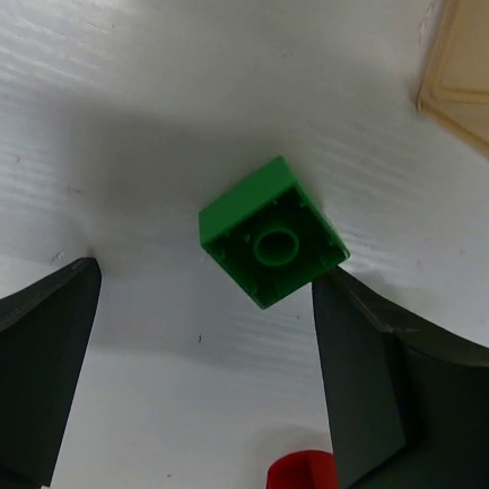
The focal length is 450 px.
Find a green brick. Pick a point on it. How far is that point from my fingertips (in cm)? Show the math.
Where the fingertips would meet: at (197, 271), depth ≈ 14.9 cm
Green brick: at (264, 232), depth ≈ 12.4 cm
Forward = object depth − fingertip depth = 12.4 − 14.9 = -2.5 cm
Right of the fingertips ≈ 2.0 cm
Down from the fingertips ≈ -1.4 cm
Straight-line distance = √(forward² + right² + down²) = √((-2.5)² + 2.0² + (-1.4)²) = 3.5 cm
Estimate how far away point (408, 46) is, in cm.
12.2
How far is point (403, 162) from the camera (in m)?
0.14
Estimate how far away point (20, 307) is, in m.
0.10
